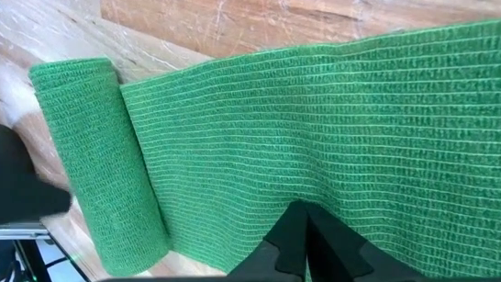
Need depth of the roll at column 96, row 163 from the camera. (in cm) 13.2 cm
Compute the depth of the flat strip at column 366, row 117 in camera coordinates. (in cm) 7.4 cm
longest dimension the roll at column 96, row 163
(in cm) 10.4 cm
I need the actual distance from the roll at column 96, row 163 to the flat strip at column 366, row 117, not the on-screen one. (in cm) 11.9 cm
